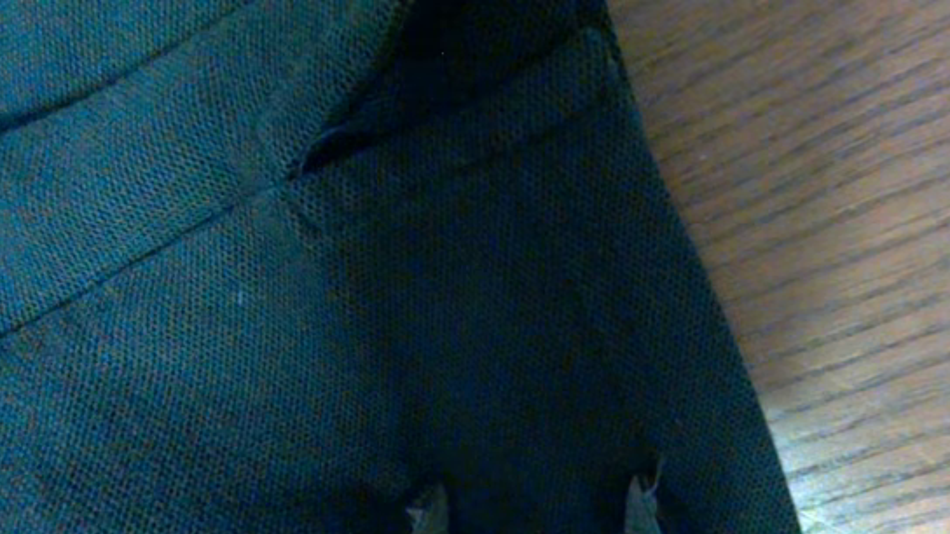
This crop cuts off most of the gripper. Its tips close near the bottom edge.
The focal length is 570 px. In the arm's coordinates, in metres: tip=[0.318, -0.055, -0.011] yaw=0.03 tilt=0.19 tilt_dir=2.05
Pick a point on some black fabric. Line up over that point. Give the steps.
Black fabric: pixel (348, 295)
Spot straight below the gripper: (538, 519)
Offset right in the image ≈ -0.030 m
Offset up in the image ≈ 0.039 m
Image right, in the arm's axes = (cos(yaw), sin(yaw)) = (cos(0.03), sin(0.03)) = (1.000, 0.030)
Image up, in the arm's axes = (-sin(yaw), cos(yaw)) = (-0.030, 1.000)
Move = offset right × image right + offset up × image up = -0.030 × (1.000, 0.030) + 0.039 × (-0.030, 1.000) = (-0.031, 0.038) m
New position = tip + move = (0.318, -0.055) + (-0.031, 0.038) = (0.287, -0.017) m
Distance to move = √((-0.031)² + 0.038²) = 0.049 m
Lined up already (within 0.02 m)? 0.049 ≥ 0.02, so no
